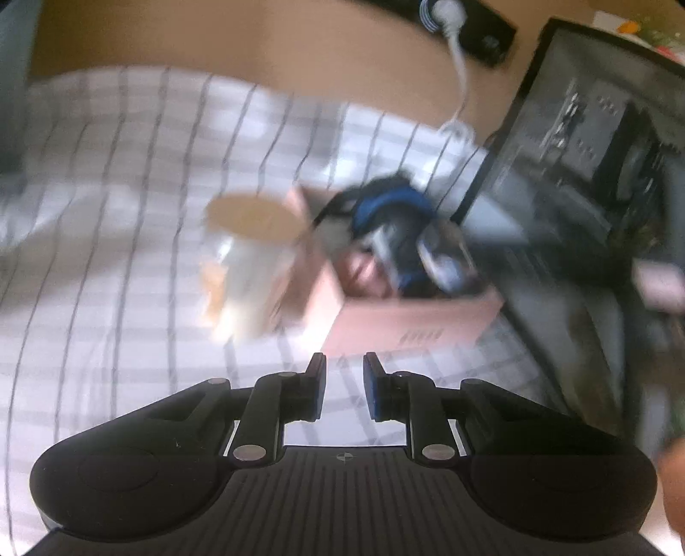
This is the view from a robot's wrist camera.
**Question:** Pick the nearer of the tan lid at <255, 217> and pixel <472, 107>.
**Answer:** the tan lid at <255, 217>

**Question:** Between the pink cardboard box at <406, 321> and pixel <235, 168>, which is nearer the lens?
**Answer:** the pink cardboard box at <406, 321>

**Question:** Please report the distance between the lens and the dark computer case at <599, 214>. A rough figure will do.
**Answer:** about 261 mm

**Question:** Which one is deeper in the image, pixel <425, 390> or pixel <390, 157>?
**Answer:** pixel <390, 157>

